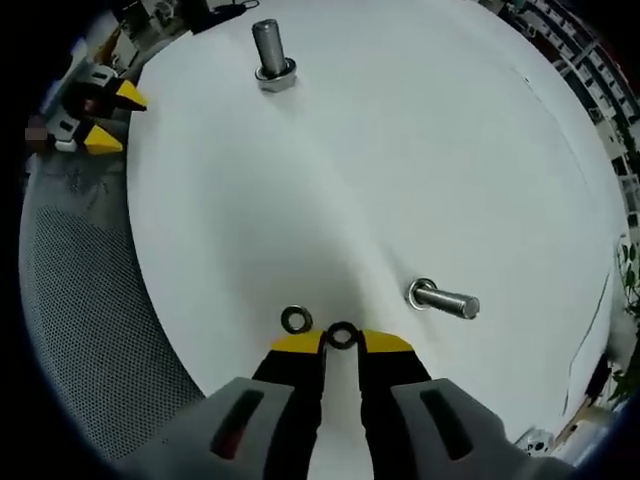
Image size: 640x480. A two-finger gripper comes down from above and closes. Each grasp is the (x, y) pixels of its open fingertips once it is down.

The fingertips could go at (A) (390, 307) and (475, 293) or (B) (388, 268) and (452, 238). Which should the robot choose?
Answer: A

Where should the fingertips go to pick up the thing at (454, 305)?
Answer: [[403, 313], [465, 281]]

